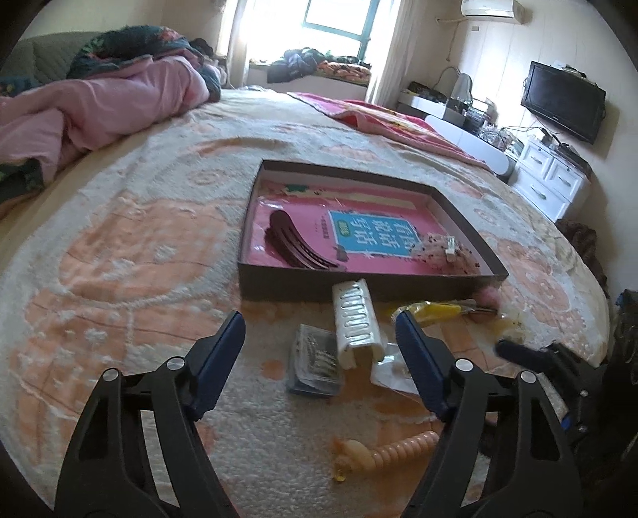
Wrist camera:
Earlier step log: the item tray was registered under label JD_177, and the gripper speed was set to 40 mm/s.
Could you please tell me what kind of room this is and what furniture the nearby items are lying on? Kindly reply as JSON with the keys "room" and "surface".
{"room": "bedroom", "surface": "bed"}
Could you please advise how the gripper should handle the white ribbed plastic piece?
Please grip it gently by its long sides, so that the thin plastic ribs are not bent or snapped.
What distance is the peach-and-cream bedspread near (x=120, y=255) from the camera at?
0.196 m.
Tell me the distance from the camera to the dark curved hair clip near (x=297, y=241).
0.251 m.
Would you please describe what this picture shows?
Two black gripper jaws reach towards a shallow dark box with a pink interior and several small items scattered on a patterned bedspread, with a window, a wall-mounted television and a white chest of drawers in the background.
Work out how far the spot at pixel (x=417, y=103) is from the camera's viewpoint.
2.223 m.
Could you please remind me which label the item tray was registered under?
The item tray was registered under label JD_177.
